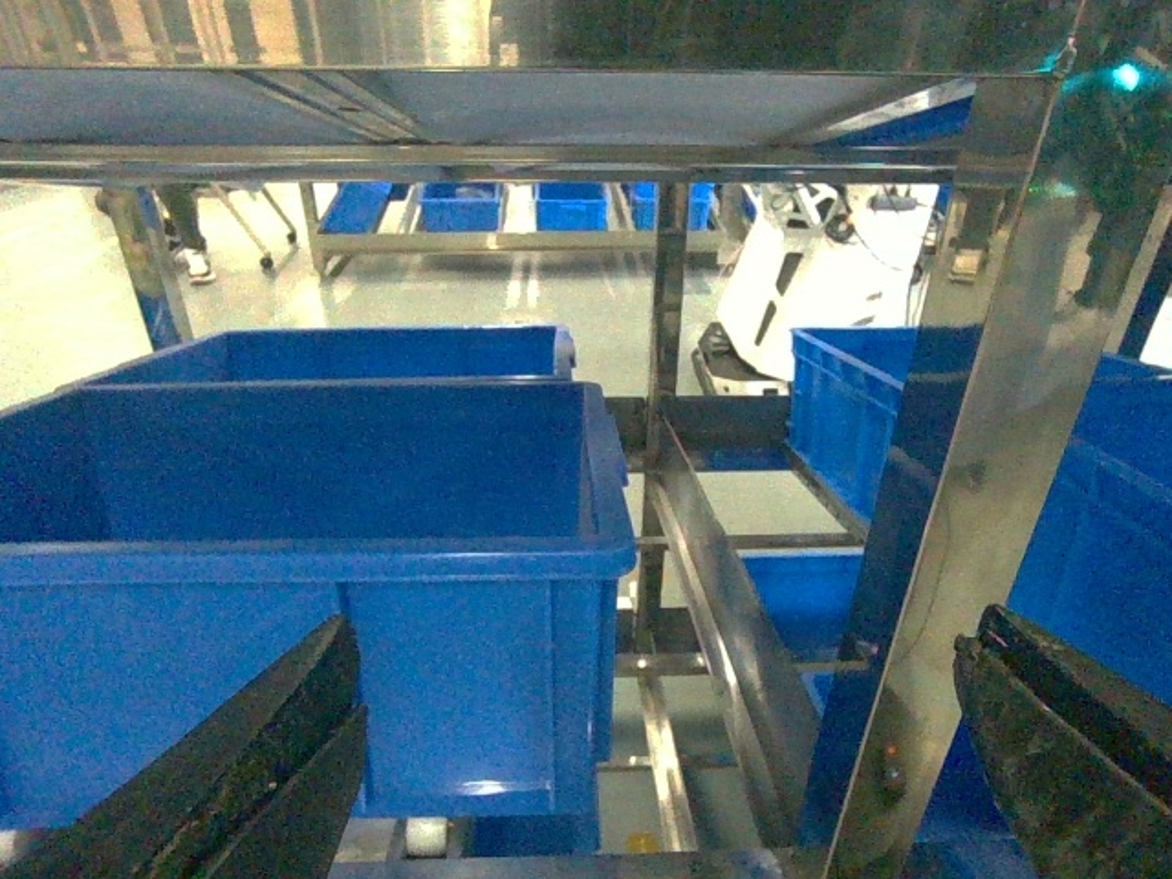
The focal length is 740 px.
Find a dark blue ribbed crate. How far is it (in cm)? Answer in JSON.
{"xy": [436, 352], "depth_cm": 99.3}
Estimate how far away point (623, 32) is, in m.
0.164
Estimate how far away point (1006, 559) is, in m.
0.249
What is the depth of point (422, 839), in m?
0.408
